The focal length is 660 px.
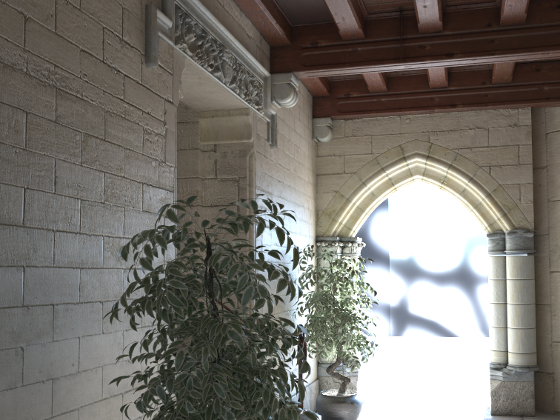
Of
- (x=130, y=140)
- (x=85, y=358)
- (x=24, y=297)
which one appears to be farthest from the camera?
(x=130, y=140)

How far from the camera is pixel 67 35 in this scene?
8.60 ft

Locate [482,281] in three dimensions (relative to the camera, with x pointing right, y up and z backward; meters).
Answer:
(2.51, -0.88, -7.98)

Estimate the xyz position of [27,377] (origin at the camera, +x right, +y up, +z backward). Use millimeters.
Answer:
(-871, -580, -2288)

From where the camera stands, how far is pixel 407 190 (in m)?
8.35

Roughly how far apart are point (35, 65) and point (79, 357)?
1.11 m

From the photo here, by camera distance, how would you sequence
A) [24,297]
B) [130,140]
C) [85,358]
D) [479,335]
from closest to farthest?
[24,297] < [85,358] < [130,140] < [479,335]

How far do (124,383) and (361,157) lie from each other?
425 cm

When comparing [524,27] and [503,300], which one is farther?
[503,300]

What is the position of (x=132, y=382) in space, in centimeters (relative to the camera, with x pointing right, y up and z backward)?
(-52, -61, -232)

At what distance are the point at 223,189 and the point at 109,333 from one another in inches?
85.2

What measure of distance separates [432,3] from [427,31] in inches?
19.9

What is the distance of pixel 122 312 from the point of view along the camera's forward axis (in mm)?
2922

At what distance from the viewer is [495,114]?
6337 mm

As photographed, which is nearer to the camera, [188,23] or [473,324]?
[188,23]

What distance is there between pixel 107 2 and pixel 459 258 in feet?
20.2

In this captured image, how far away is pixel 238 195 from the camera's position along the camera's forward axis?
15.8 feet

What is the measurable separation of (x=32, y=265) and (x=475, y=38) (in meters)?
3.72

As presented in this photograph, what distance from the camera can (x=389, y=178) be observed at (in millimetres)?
6688

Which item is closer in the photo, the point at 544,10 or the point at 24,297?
the point at 24,297

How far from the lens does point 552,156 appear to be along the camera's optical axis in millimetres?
6250

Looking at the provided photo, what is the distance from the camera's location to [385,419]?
5.95m

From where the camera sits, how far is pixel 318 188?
675 cm
